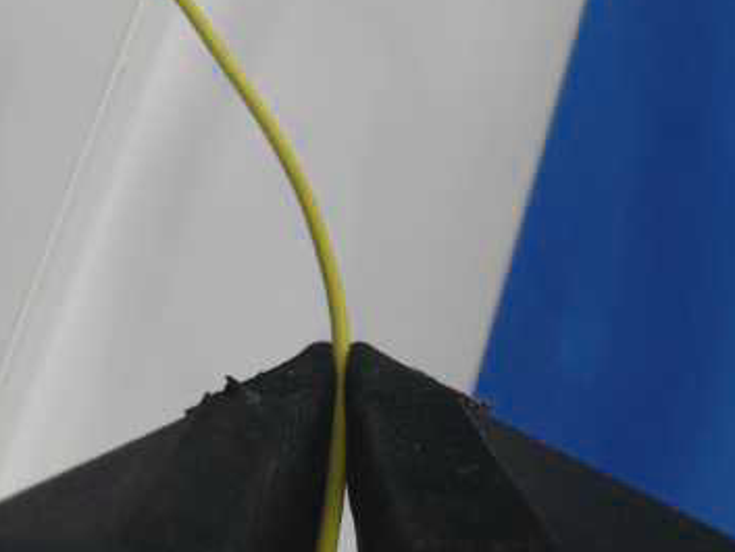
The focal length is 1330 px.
<question>Is point (429,480) further back in the scene than point (427,11)? True or false?</question>
<answer>False</answer>
<question>Is point (473,530) further back in the scene than point (652,203)? True or false?</question>
<answer>False</answer>
<question>Is point (579,130) further back in the scene than point (73,515)? True or false?</question>
<answer>True</answer>
<question>How far is point (257,71) from me, looking through this camera (cm)?</question>
<answer>About 25.5cm</answer>
<question>I'd like to know the distance between point (257,71) and point (429,480). (Unit: cm)</question>
<answer>About 16.7cm</answer>
